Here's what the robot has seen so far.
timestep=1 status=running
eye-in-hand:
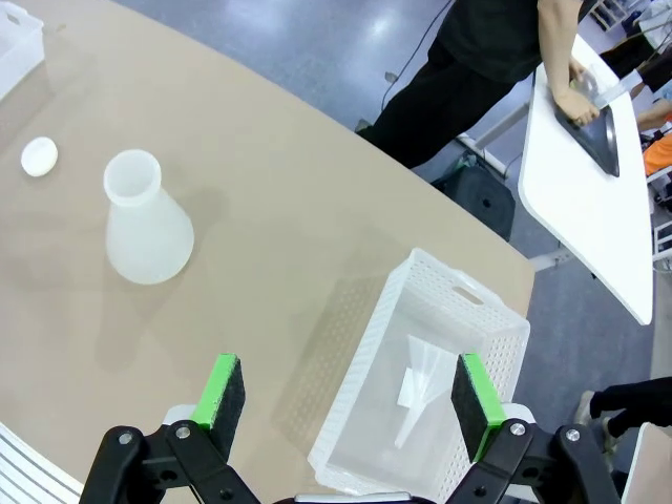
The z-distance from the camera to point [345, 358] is 45.4 centimetres.
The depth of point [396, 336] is 48.7 centimetres.
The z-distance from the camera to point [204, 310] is 40.9 centimetres.
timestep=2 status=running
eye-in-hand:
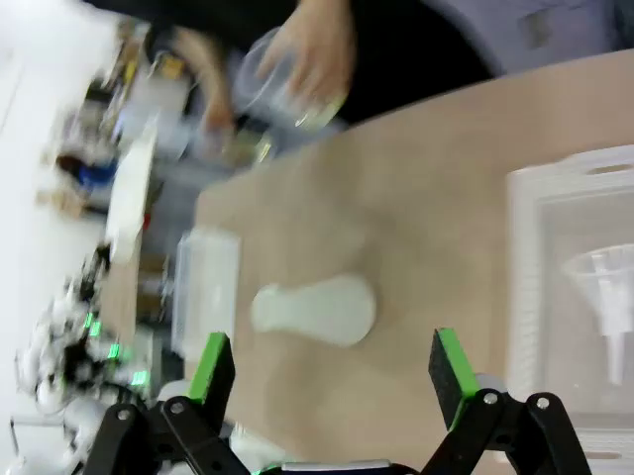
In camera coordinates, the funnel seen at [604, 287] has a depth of 29.0 centimetres.
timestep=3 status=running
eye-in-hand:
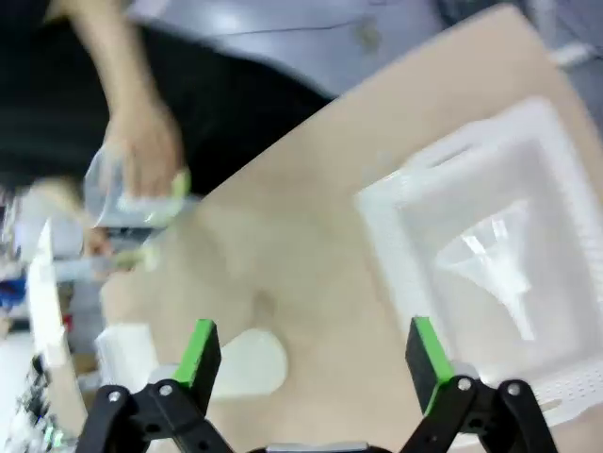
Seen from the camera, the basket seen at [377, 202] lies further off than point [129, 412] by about 27.8 centimetres.
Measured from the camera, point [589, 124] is 26.5 centimetres away.
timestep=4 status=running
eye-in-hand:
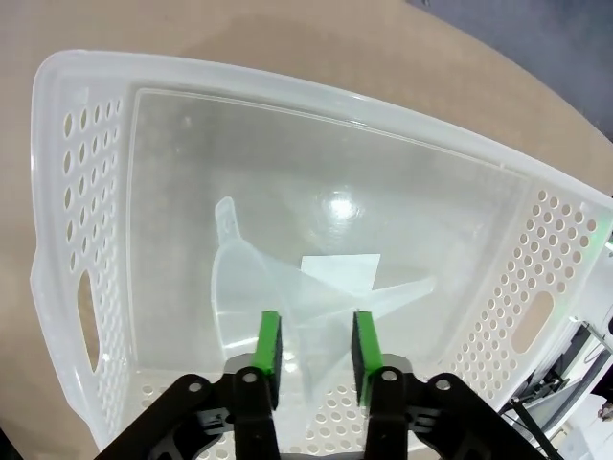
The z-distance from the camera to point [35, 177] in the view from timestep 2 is 343.1 centimetres.
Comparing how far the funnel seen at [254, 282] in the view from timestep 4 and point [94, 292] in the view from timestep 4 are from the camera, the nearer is point [94, 292] in the view from timestep 4.
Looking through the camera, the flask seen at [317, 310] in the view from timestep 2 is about 45.6 centimetres away.
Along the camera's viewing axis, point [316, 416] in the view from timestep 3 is 46.0 centimetres out.
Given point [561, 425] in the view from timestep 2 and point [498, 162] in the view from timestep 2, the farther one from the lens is point [498, 162] in the view from timestep 2.
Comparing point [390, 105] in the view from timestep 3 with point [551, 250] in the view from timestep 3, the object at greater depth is point [390, 105] in the view from timestep 3.
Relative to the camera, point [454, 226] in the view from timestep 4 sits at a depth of 22.2 centimetres.
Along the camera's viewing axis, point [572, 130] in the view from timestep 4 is 21.2 centimetres out.
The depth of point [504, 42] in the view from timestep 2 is 123.3 centimetres.
